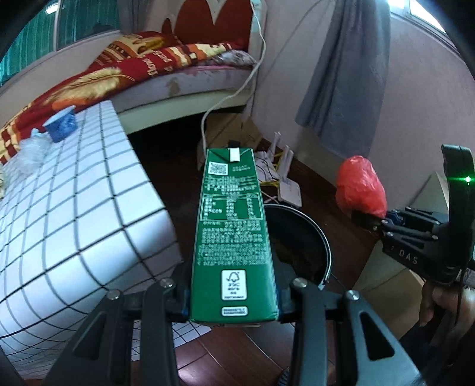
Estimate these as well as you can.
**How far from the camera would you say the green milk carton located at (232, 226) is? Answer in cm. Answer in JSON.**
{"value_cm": 9.5}

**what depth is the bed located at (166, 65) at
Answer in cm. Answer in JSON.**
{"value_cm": 48.6}

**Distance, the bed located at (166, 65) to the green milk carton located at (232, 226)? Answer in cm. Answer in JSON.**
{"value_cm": 68.4}

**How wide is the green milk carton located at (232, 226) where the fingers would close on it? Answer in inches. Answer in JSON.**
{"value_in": 1.5}

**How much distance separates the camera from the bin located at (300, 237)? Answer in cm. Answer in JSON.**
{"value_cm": 44.2}

